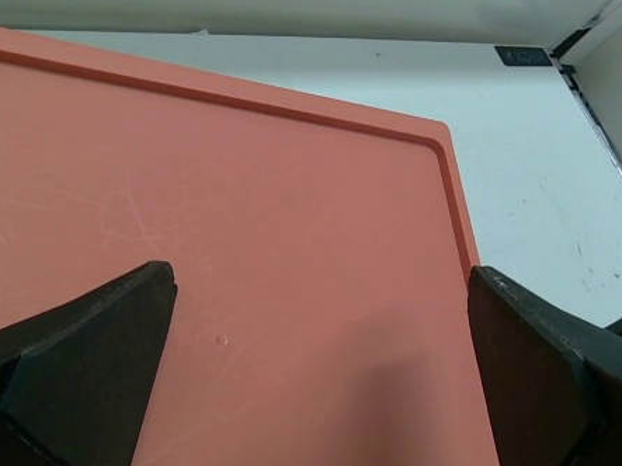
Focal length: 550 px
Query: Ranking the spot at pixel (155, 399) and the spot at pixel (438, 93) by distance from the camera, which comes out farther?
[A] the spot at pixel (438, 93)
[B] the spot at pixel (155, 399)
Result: A
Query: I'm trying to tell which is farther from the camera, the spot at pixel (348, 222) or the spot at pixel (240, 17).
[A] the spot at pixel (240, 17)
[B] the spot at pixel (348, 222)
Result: A
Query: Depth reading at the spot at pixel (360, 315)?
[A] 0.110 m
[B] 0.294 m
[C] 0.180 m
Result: C
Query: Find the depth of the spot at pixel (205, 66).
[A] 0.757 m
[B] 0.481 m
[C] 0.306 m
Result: B
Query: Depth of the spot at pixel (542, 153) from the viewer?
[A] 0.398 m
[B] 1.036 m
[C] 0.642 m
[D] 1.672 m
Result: C
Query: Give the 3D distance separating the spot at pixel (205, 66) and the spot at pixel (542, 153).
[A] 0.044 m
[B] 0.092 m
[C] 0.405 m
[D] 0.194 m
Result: C
